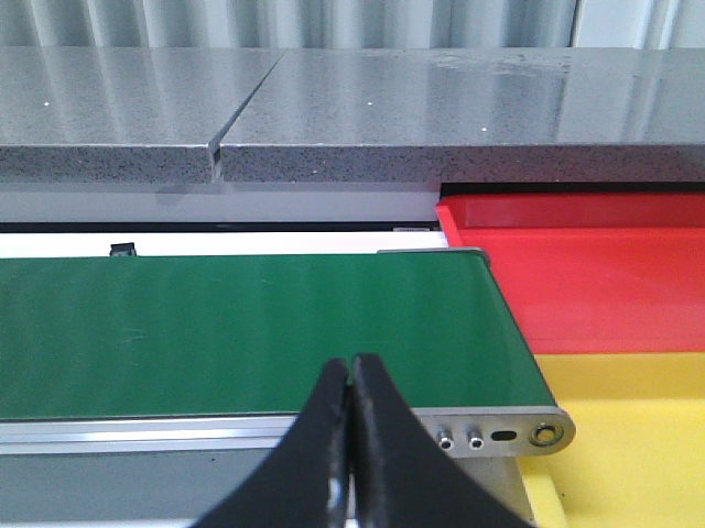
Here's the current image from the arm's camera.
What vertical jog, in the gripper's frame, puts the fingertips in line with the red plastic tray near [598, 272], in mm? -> down 118
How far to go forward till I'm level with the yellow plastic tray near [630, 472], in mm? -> 143
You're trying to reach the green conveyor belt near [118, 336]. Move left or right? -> left
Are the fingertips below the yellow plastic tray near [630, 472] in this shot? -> no
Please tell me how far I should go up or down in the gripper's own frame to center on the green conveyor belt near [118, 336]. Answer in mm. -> down 78
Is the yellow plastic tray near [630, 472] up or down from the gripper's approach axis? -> down
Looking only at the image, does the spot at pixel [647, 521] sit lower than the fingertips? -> yes
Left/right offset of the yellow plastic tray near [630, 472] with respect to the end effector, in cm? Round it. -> right 15
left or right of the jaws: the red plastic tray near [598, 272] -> right
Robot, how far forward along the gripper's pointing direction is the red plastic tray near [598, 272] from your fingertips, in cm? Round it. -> 35
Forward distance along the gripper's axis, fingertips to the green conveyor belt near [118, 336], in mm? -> 165
